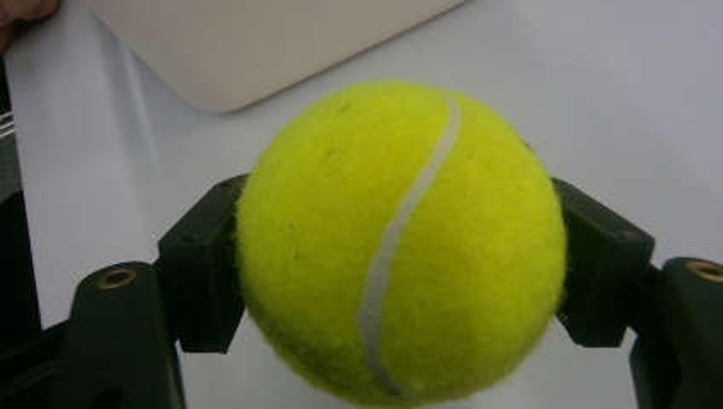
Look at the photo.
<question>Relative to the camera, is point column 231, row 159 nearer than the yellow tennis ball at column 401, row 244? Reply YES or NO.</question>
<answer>NO</answer>
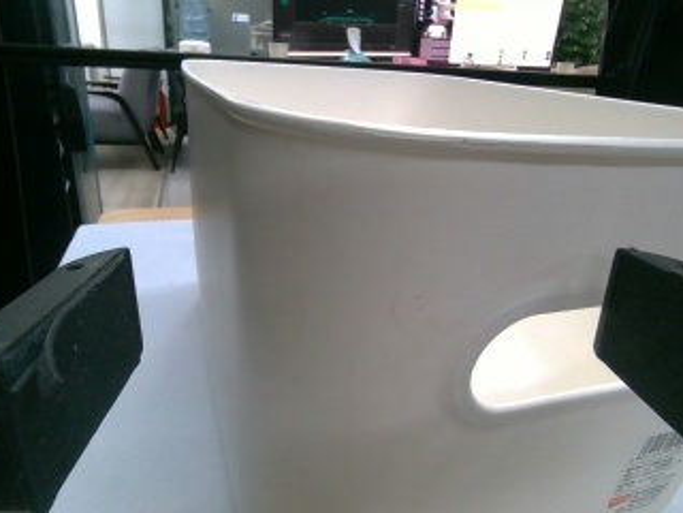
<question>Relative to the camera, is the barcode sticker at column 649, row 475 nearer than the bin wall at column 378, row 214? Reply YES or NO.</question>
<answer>NO</answer>
